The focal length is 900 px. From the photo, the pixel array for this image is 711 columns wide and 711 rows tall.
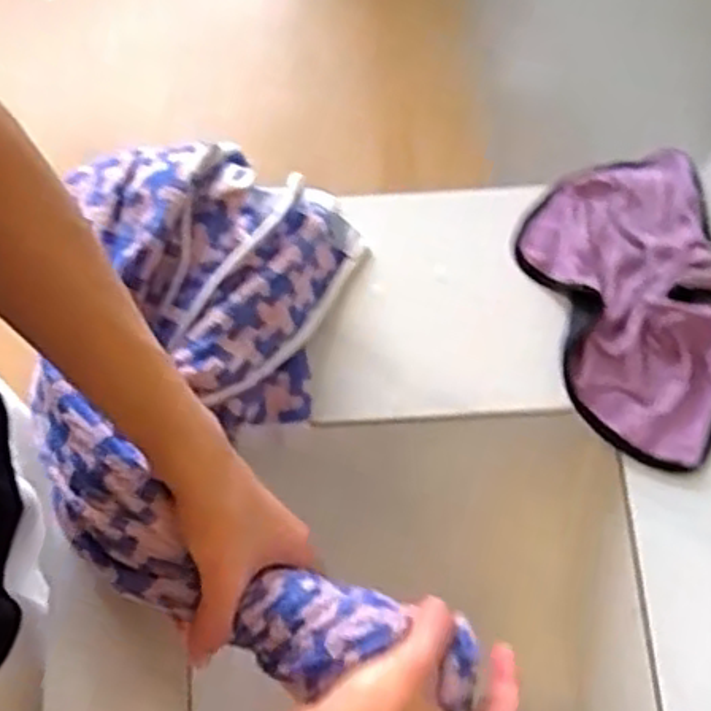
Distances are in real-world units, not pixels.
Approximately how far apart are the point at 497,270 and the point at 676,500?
0.672ft

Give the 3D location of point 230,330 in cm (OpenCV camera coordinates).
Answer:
(-8.1, -1.6, 58.7)

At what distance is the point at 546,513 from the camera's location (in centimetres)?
65.2

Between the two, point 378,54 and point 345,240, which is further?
point 378,54

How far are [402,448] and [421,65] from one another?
4.919ft

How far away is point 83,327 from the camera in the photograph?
1.540 ft

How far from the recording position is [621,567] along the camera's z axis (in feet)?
2.091

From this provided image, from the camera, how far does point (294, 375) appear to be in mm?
623

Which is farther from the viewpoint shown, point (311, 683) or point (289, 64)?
point (289, 64)

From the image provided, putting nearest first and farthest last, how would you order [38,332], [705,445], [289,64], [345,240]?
[38,332] < [705,445] < [345,240] < [289,64]

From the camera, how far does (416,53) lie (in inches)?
77.42

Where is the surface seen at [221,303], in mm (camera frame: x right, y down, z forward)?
(-87, -34, 586)

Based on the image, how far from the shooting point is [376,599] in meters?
0.515

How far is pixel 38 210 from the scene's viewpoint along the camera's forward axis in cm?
44.2

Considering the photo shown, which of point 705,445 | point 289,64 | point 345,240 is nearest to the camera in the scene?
point 705,445

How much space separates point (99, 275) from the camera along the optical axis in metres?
0.460

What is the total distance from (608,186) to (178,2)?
4.593ft

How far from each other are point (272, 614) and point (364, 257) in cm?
28.2

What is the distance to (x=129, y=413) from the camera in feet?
1.612

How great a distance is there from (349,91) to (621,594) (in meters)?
1.467

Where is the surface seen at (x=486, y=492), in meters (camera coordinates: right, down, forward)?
(0.096, 0.100, 0.660)

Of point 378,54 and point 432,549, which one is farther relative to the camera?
point 378,54

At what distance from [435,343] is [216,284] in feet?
0.538
